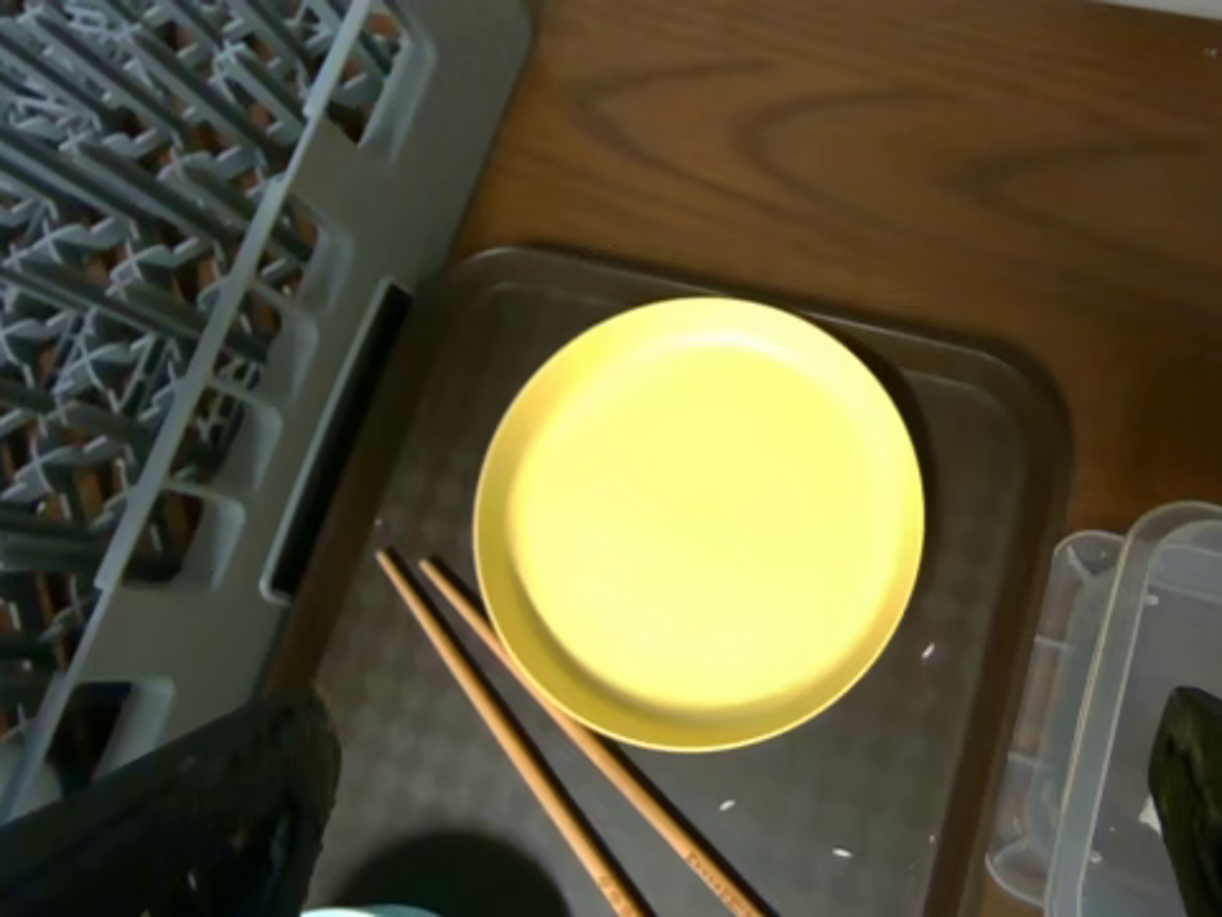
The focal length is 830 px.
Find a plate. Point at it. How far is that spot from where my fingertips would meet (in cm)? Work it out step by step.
Where the fingertips would meet: pixel (731, 758), depth ≈ 9.5 cm
Plate: pixel (698, 497), depth ≈ 35.4 cm
Ahead = object depth − fingertip depth = 35.4 − 9.5 = 25.9 cm
Right of the fingertips ≈ -1.5 cm
Down from the fingertips ≈ -1.6 cm
Straight-line distance = √(ahead² + right² + down²) = √(25.9² + (-1.5)² + (-1.6)²) = 26.0 cm
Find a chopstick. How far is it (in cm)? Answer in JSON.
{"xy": [477, 689], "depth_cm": 34.7}
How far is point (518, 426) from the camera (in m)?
0.358
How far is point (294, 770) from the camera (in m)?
0.088
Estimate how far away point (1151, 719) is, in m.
0.308
